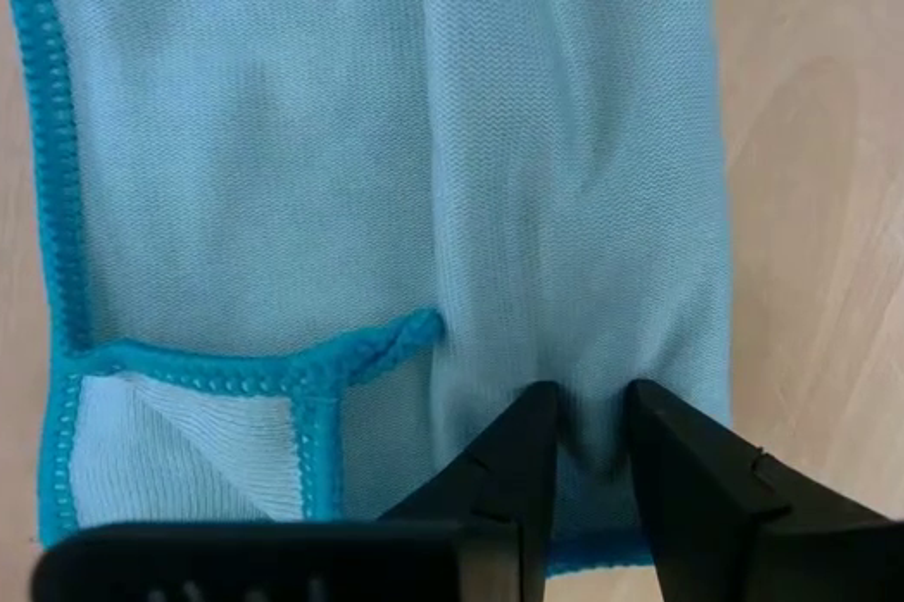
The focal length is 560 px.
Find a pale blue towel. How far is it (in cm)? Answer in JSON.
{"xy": [328, 164], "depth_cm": 10.1}
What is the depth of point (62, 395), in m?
0.106
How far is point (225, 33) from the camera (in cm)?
9.7
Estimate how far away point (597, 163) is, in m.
0.099
